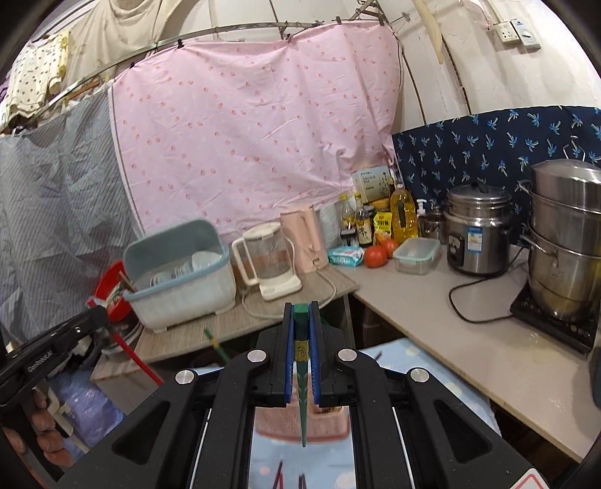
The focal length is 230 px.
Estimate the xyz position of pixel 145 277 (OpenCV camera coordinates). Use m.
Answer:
(-0.649, 0.102, 0.803)

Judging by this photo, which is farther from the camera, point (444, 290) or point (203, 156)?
point (203, 156)

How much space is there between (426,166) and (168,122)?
1180mm

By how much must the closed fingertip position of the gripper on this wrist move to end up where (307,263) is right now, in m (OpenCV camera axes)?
(0.019, 0.003, 0.760)

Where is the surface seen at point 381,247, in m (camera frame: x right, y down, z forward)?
(0.306, -0.021, 0.871)

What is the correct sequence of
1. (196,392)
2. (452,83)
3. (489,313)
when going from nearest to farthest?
(196,392)
(489,313)
(452,83)

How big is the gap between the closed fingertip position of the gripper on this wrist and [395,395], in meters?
0.07

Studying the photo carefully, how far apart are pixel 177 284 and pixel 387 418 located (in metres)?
0.72

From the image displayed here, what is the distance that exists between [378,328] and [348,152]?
0.83 m

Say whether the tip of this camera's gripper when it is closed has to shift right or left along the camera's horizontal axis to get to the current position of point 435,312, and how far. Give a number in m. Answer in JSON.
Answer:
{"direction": "right", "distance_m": 0.352}

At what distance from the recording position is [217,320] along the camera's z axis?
72.0 cm

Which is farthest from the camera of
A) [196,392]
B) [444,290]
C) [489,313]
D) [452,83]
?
[452,83]

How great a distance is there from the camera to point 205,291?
0.69 meters

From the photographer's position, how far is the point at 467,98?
63.9 centimetres

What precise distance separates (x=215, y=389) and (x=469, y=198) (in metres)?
0.73

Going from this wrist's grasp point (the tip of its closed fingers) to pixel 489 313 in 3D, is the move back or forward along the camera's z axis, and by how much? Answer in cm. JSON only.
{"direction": "forward", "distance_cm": 31.5}

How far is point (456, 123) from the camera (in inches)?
26.86

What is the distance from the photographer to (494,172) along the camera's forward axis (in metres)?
0.61

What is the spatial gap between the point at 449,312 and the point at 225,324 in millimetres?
659

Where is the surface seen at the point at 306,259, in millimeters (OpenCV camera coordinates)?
(16, 25, 884)

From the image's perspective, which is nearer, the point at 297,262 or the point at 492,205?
the point at 492,205

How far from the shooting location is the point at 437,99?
0.80 m

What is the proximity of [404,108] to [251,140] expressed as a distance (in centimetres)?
84.7

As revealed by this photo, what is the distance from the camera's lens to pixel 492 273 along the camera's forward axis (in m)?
0.55

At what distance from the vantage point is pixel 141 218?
2.606 feet

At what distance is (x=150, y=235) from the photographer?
2.313ft

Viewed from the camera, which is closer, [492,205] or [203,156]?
[492,205]
